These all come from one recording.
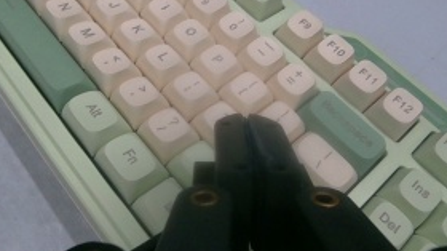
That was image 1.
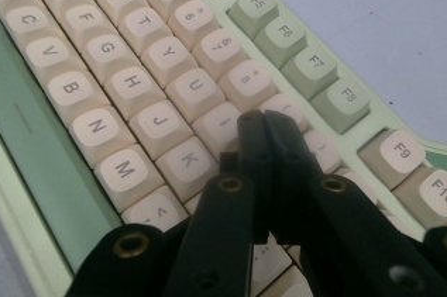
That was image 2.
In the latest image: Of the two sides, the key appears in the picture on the left.
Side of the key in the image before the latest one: left.
